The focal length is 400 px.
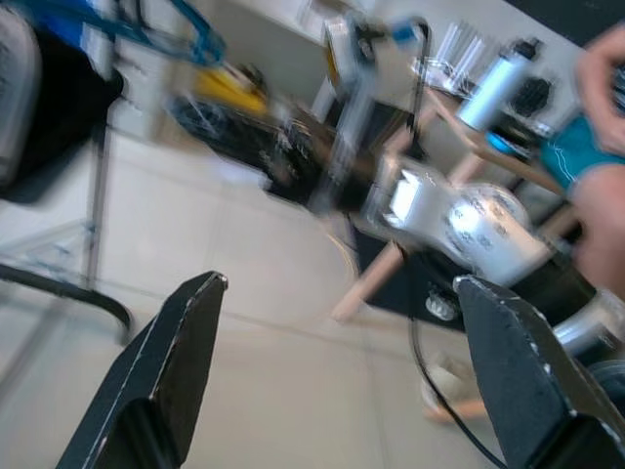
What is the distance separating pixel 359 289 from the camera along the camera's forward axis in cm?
114.1

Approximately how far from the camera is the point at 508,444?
0.257ft

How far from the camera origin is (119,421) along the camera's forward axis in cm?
6.2

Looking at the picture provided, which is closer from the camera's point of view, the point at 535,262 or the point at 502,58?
the point at 535,262

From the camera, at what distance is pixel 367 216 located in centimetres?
26.7

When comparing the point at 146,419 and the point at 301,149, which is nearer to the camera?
the point at 146,419

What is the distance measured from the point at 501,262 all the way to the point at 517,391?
19.0 centimetres

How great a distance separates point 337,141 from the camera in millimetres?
245

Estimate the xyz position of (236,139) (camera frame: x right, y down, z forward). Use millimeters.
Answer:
(-47, -55, 236)

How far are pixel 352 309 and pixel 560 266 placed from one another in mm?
964

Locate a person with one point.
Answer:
[600,88]

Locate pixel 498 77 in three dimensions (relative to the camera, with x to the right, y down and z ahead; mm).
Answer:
(439, -371, 945)

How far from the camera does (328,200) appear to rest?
25.4 cm

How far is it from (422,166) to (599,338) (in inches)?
5.87

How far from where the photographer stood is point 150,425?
67 mm

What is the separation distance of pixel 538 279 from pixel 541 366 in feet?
0.65

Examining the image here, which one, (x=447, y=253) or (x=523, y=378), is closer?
(x=523, y=378)

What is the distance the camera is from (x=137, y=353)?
0.07m
